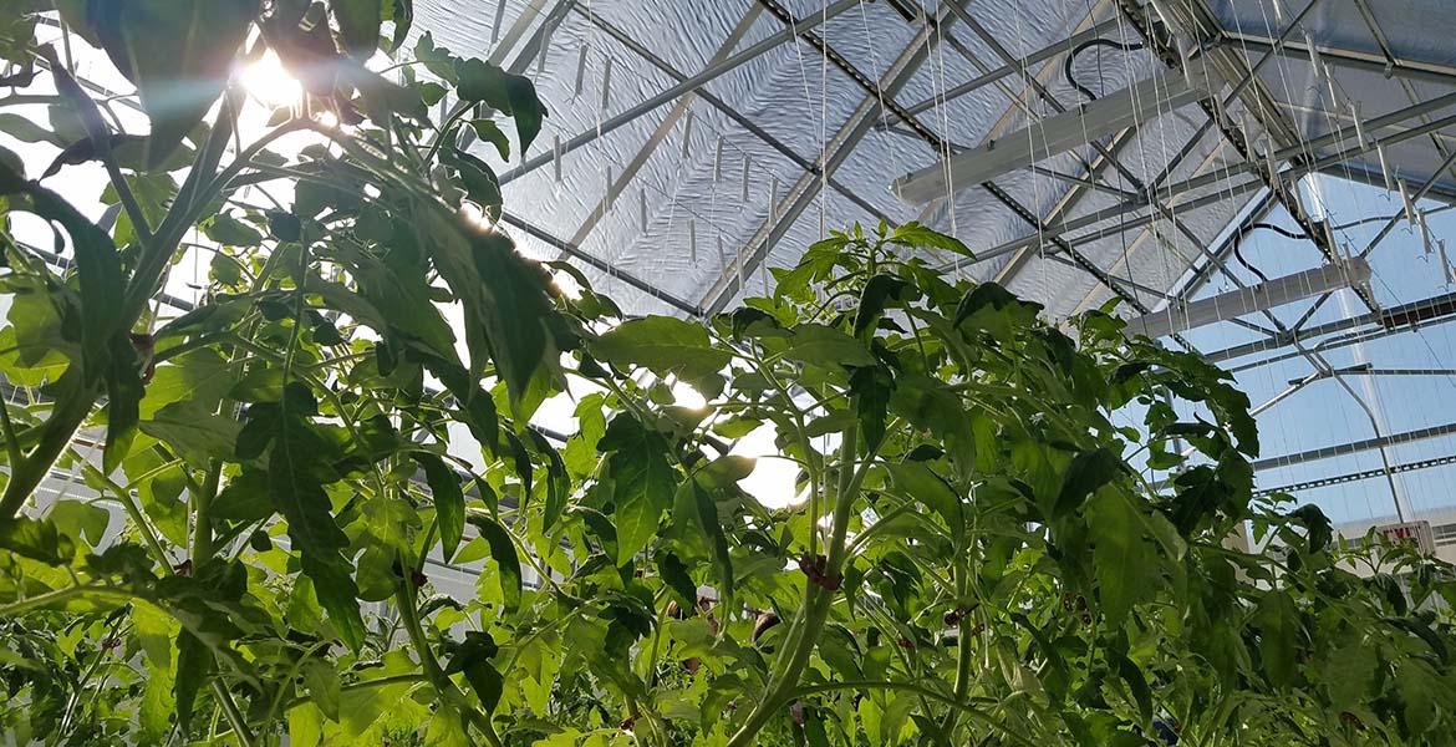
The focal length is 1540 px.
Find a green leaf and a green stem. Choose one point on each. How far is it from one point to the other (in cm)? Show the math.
Green leaf: at (314, 513), depth ≈ 96.8 cm
Green stem: at (960, 651), depth ≈ 149.3 cm
Gap in the image plane ≈ 51.9 cm
Depth gap = 149.3 - 96.8 = 52.5 cm
Straight-line distance = √(gap in the image plane² + depth gap²) = √(51.9² + 52.5²) = 73.8 cm
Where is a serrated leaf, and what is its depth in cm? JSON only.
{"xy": [636, 482], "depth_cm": 115.2}
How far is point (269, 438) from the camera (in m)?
1.01
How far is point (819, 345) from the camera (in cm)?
121.2
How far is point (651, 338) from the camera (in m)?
1.21
